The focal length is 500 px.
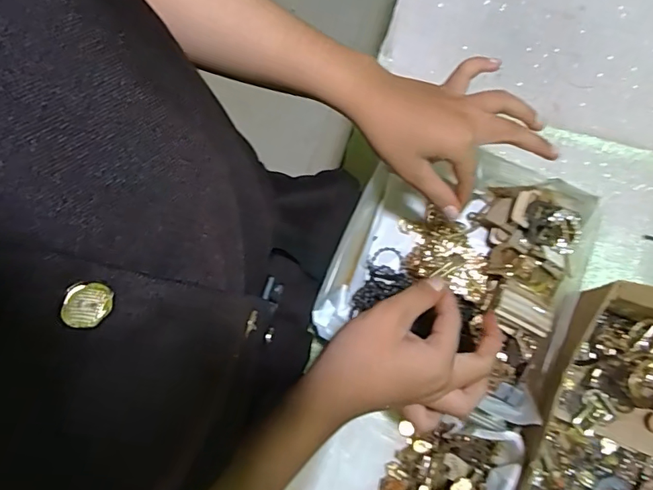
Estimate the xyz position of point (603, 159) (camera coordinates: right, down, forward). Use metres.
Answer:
(0.278, -0.086, 0.467)

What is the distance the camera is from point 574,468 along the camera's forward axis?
40.3 centimetres

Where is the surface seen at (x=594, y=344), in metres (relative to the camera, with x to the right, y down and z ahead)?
(0.239, 0.089, 0.423)

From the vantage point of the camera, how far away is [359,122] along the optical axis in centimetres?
34.7

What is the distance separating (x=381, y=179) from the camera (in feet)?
1.470

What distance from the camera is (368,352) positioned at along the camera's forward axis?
0.982 ft

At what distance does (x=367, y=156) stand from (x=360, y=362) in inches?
9.79

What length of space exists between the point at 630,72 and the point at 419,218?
0.277 m

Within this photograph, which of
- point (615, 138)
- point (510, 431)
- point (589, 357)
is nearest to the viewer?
point (510, 431)

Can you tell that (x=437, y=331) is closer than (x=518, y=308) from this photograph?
Yes

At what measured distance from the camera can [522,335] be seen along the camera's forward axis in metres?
0.400

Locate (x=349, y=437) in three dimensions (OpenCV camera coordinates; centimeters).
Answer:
(2.2, 16.9, 44.7)

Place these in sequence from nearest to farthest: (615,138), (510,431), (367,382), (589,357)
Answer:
(367,382) < (510,431) < (589,357) < (615,138)

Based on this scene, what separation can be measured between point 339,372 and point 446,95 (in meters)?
0.213

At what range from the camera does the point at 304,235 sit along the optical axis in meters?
0.400

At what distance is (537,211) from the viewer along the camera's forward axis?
16.13 inches

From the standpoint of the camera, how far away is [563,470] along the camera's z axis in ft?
1.320

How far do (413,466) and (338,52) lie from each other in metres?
0.340

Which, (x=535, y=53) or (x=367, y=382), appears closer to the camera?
(x=367, y=382)

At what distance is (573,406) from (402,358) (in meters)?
0.217

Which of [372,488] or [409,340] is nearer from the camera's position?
[409,340]

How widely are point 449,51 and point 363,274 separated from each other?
0.251m

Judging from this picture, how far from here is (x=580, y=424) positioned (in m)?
0.410
